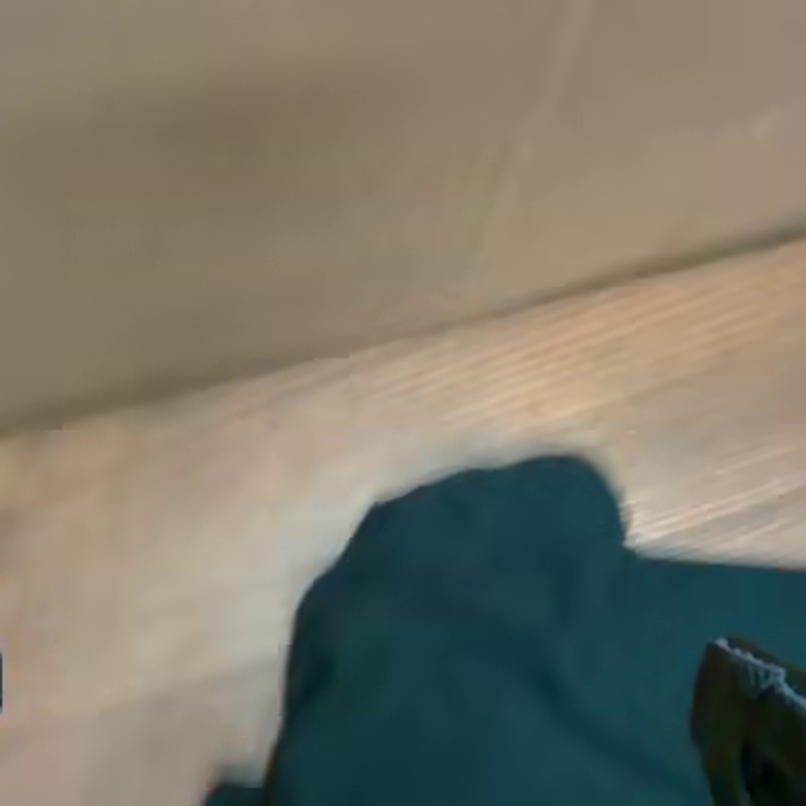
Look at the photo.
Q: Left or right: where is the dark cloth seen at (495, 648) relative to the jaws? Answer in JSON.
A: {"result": "right"}
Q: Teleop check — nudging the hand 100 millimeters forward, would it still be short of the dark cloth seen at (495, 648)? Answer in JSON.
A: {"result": true}
